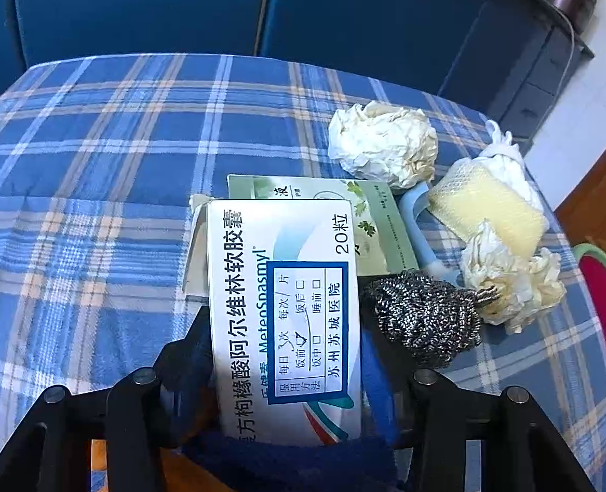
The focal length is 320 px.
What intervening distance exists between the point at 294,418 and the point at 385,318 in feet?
0.156

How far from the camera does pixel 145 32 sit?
34.4cm

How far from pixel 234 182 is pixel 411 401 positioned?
4.58 inches

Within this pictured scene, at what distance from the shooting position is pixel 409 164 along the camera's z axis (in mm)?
165

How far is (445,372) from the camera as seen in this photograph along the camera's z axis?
0.460ft

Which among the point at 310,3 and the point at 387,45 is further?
the point at 387,45

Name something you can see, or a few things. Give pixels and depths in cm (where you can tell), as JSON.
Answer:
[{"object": "plaid-covered counter", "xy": [62, 214], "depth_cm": 14.2}, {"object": "yellow sponge", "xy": [488, 214]}, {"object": "white medicine box", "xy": [286, 291], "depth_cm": 10.1}, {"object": "steel scourer", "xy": [426, 318], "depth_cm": 11.1}, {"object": "dark blue cloth", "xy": [296, 463], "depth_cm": 8.4}, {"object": "green box", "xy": [368, 218], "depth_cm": 14.9}]

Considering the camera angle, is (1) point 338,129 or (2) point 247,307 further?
(1) point 338,129

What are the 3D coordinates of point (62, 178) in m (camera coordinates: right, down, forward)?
(-0.149, -0.040, 0.155)

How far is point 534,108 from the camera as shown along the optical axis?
0.886 m

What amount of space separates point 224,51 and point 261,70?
0.762ft

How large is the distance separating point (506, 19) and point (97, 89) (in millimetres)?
853

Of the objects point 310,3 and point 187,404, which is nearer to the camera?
point 187,404

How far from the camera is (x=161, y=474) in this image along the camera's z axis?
0.049 meters

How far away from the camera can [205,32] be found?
0.387m

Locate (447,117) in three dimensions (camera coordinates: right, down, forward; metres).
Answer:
(0.154, -0.134, 0.295)

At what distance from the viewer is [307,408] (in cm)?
9.9

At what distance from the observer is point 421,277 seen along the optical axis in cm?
12.3
